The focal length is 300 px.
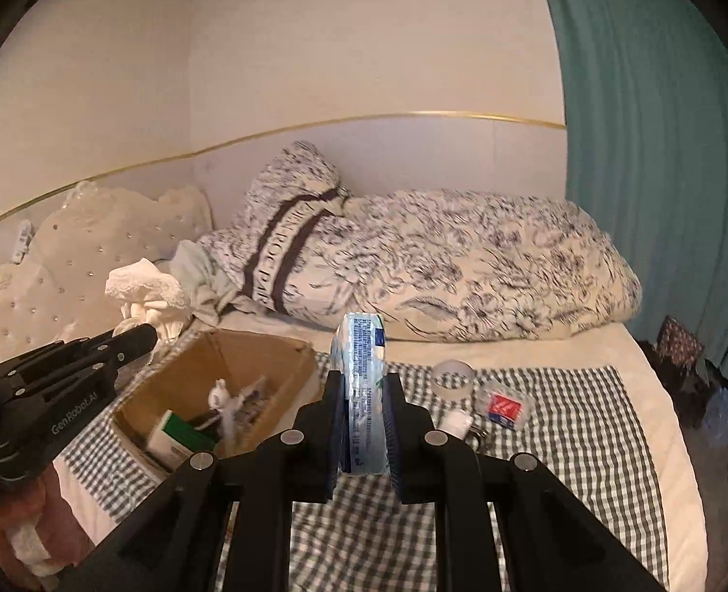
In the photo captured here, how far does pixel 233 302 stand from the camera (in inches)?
32.77

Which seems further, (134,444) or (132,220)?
(132,220)

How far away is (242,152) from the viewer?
1444 millimetres

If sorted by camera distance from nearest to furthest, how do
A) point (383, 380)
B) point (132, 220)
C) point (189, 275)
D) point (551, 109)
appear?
1. point (383, 380)
2. point (189, 275)
3. point (551, 109)
4. point (132, 220)

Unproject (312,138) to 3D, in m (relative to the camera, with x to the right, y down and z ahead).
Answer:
(-0.253, -0.770, 1.298)

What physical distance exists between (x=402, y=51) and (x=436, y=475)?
1.463m

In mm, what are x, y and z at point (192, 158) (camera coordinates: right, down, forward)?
(-1114, -904, 1548)

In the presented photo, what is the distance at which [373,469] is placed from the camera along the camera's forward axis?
111 millimetres

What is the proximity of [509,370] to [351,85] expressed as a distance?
1.320 m

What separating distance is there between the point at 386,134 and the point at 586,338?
3.674 ft

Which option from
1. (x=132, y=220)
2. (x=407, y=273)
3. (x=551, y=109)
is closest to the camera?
(x=407, y=273)

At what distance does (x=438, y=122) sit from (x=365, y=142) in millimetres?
345

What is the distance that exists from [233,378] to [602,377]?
75.1 cm

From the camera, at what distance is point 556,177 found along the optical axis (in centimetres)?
101.8

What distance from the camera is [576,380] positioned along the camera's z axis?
461 millimetres

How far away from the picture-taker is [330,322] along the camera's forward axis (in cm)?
68.6

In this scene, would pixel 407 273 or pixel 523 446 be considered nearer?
pixel 523 446

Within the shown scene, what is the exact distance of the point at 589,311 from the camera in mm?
571

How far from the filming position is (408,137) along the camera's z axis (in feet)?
3.822

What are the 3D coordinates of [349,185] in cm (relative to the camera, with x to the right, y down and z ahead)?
(-6.8, -52.8, 134.9)

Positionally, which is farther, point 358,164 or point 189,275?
point 358,164

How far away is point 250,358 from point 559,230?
827 mm

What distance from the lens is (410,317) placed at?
634 mm
